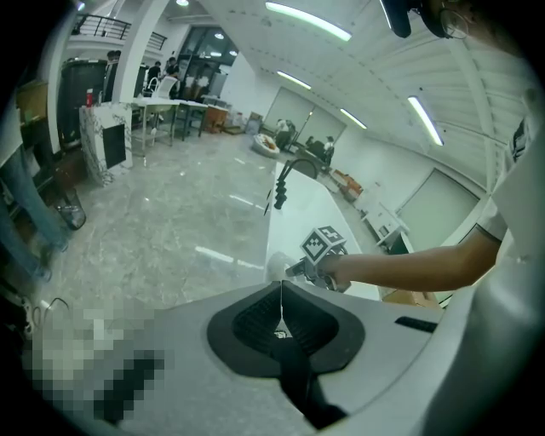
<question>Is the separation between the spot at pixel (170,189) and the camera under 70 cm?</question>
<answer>nope</answer>
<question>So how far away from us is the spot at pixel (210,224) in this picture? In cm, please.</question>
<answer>About 111.6 cm.</answer>
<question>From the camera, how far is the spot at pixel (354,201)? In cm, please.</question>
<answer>It's 422.9 cm away.</answer>
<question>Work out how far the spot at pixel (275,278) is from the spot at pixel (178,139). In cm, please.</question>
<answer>Roughly 316.1 cm.</answer>
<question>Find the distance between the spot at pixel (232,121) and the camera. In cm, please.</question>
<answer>Approximately 449.0 cm.</answer>
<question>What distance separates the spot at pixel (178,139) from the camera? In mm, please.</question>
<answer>It's about 2015 mm away.</answer>
